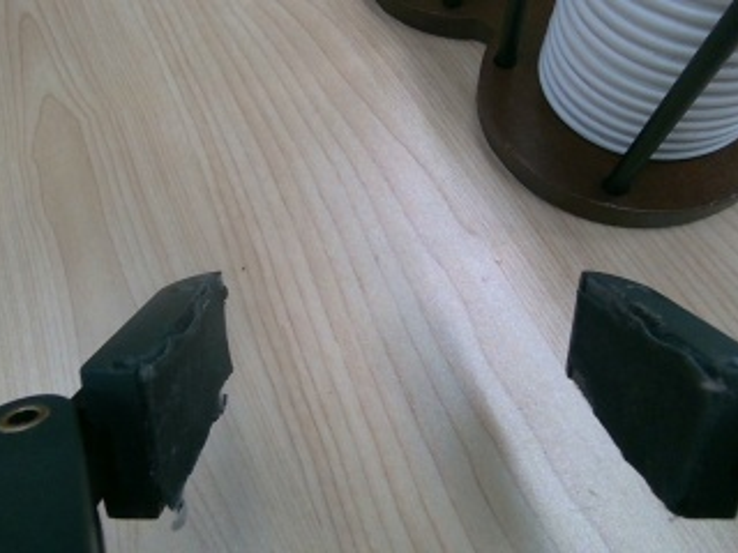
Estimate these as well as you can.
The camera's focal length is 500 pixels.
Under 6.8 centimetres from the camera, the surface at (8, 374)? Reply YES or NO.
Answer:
NO
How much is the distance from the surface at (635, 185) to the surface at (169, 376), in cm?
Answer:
15.5 centimetres or so.
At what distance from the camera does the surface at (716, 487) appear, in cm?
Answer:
It's roughly 6.8 centimetres from the lens.
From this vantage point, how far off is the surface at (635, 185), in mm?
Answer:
The camera is 165 millimetres from the surface at (635, 185).
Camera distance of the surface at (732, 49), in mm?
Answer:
Approximately 107 millimetres.
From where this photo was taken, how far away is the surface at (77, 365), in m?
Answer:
Somewhere near 0.167 metres.
